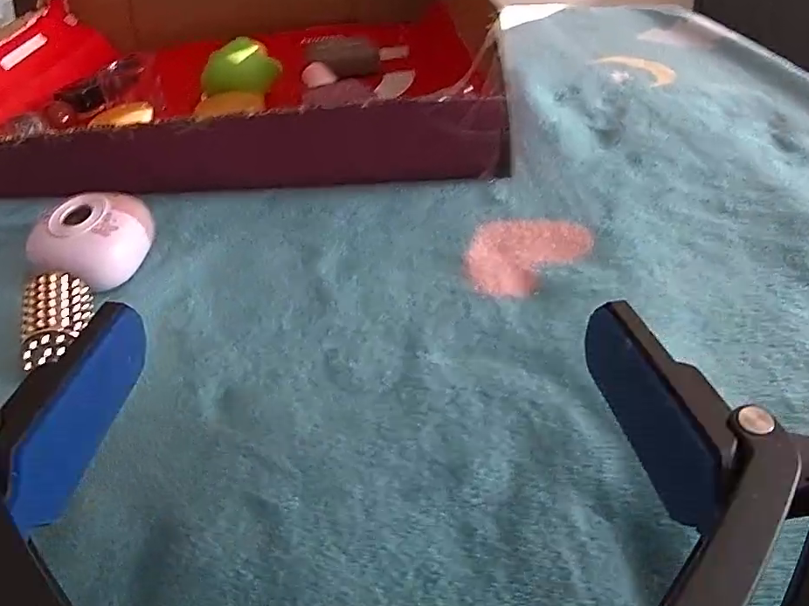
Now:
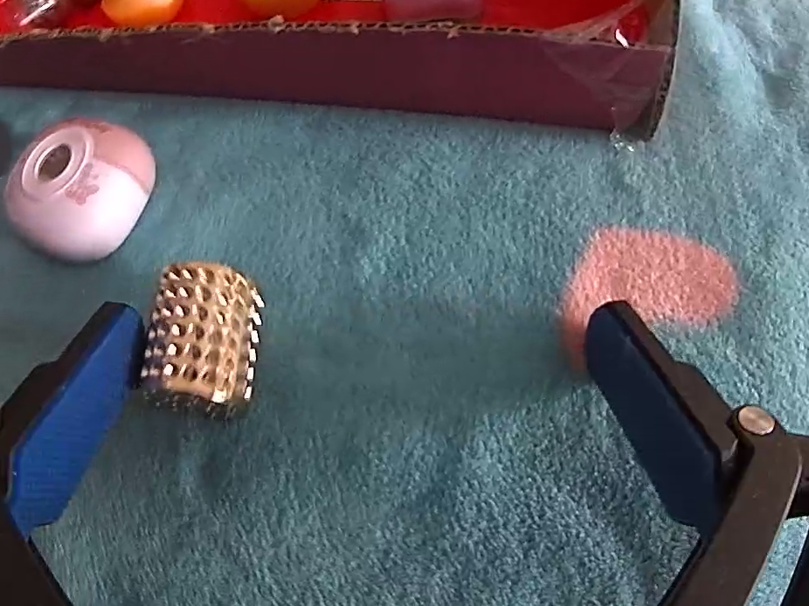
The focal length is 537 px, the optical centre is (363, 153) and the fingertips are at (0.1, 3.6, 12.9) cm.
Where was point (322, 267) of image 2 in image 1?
[291, 271]
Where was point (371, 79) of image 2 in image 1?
[309, 156]
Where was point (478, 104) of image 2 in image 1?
[384, 168]
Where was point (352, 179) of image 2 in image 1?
[302, 223]
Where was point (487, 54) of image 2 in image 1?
[386, 122]
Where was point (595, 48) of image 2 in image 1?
[454, 103]
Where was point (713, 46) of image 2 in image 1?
[553, 118]
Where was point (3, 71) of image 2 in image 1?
out of view
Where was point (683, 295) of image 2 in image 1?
[551, 248]
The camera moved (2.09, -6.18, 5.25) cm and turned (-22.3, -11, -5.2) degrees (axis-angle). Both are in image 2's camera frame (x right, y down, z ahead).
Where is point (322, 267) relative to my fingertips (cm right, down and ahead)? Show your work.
Match in image 1: (291, 271)
Lens distortion: small
With the camera's turn undone = (291, 271) rotated by (22.3, 11, 5.2) degrees = (395, 57)
Parallax in y = 57 - 267 = -210 px
Pixels from centre = 57 - 153 = -96 px
Depth = (focal length * move down - pixels from centre * move ahead) / parallax = (537 * (-6.18) - (-96) * 5.25) / (-210) = (-3318.66 - (-504)) / (-210) = -2814.66 / (-210) = 13.4 cm
Right of the camera = (x - centre x) * depth / focal length = (322 - 363) * 13.4 / 537 = -1.0 cm
Down from the camera = (y - centre y) * depth / focal length = (267 - 153) * 13.4 / 537 = 2.8 cm
From the fingertips = (right, down, depth) - fingertips = (-1.0, 2.8, 13.4) - (0.1, 3.6, 12.9) = (-1.1, -0.8, 0.5) cm
Would the fingertips close on that exact spot? maybe
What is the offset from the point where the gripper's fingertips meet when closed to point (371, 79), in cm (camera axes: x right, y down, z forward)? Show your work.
Match in image 1: (309, 156)
Lens distortion: small
With the camera's turn undone = (309, 156) rotated by (22.3, 11, 5.2) degrees = (424, -65)
Parallax in y = -65 - 79 = -144 px
Pixels from centre = -65 - 153 = -218 px
Depth = (focal length * move down - pixels from centre * move ahead) / parallax = (537 * (-6.18) - (-218) * 5.25) / (-144) = (-3318.66 - (-1144.5)) / (-144) = -2174.16 / (-144) = 15.1 cm
Right of the camera = (x - centre x) * depth / focal length = (371 - 363) * 15.1 / 537 = 0.2 cm
Down from the camera = (y - centre y) * depth / focal length = (79 - 153) * 15.1 / 537 = -2.1 cm
From the fingertips = (right, down, depth) - fingertips = (0.2, -2.1, 15.1) - (0.1, 3.6, 12.9) = (0.1, -5.7, 2.2) cm
Would the fingertips close on that exact spot? no
